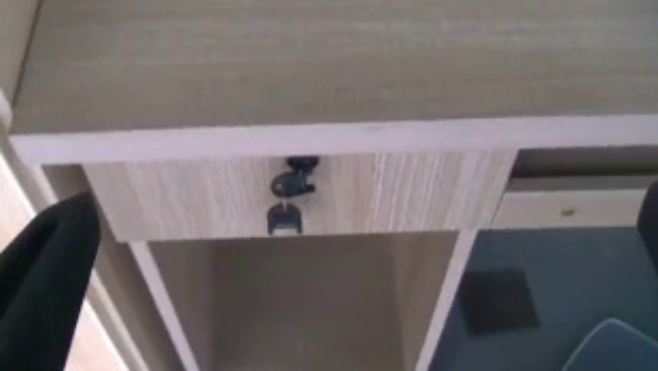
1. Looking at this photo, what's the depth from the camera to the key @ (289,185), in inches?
The depth is 18.2 inches.
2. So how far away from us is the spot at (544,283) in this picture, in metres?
Roughly 1.180 metres.
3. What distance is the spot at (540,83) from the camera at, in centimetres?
It's roughly 45.8 centimetres from the lens.
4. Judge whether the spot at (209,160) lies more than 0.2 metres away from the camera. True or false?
true
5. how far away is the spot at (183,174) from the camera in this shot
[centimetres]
Estimated at 48.4 centimetres.
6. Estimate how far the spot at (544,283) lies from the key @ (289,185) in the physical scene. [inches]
Roughly 32.7 inches.
